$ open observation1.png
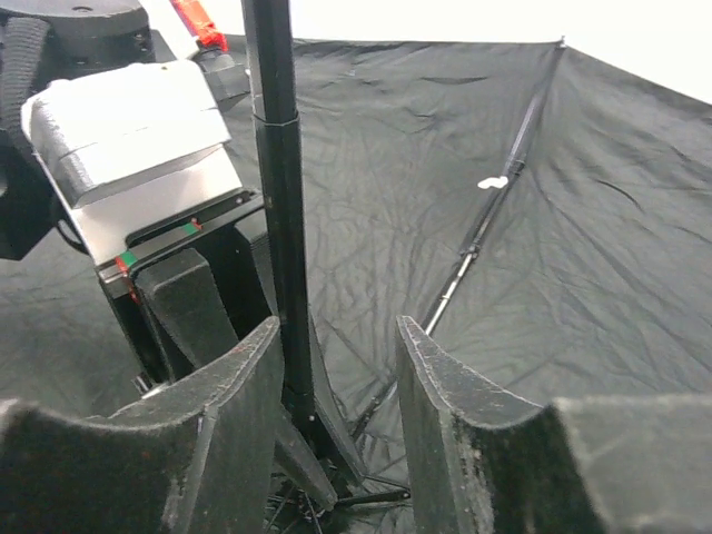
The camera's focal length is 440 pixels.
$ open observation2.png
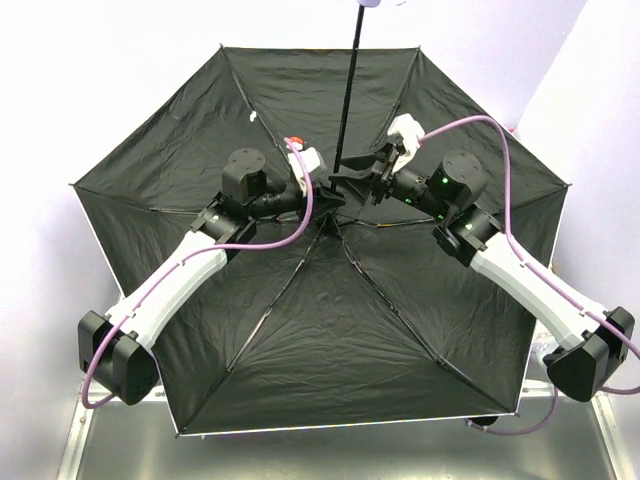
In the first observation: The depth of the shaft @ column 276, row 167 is 0.095 metres.
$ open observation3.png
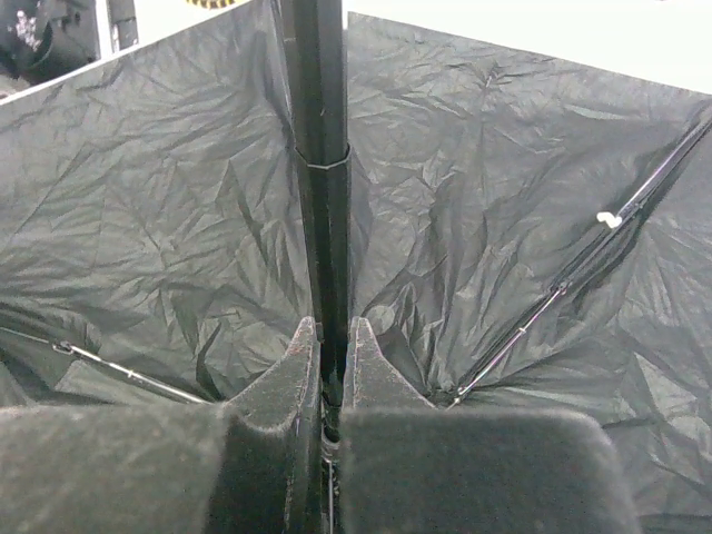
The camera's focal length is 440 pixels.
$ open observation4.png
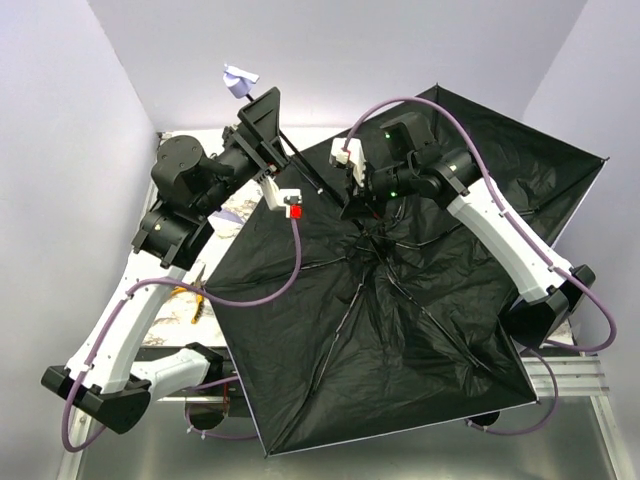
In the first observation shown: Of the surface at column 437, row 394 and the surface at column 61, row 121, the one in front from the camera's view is the surface at column 437, row 394.
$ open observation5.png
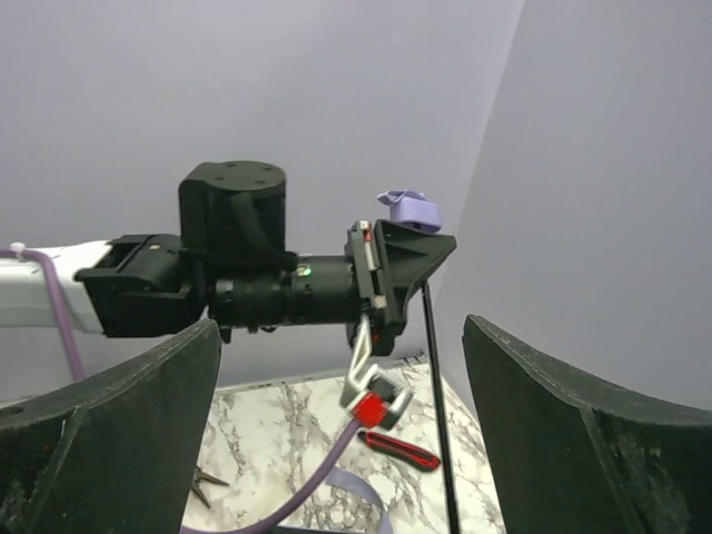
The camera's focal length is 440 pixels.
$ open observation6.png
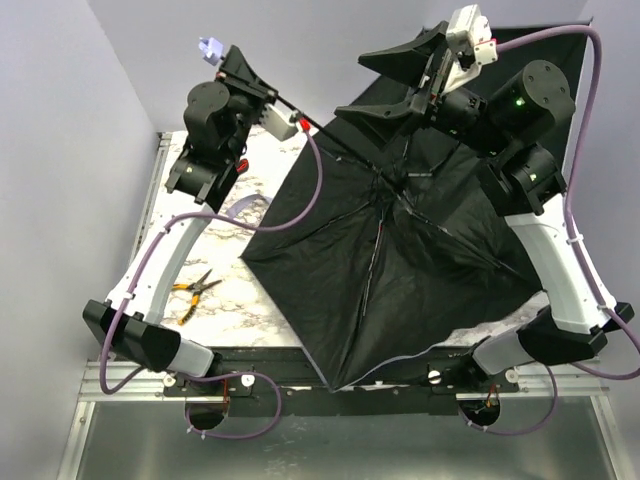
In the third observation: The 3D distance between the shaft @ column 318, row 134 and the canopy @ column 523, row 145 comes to 0.419 metres.
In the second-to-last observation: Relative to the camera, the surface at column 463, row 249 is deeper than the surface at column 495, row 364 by 0.823 metres.
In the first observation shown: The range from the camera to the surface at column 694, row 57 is 0.460 metres.
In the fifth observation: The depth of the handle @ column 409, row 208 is 0.386 metres.
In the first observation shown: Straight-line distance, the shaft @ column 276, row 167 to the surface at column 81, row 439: 0.067 metres.
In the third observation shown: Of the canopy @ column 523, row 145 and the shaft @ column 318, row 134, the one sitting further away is the canopy.
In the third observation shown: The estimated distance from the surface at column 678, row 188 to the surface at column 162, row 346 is 0.494 metres.
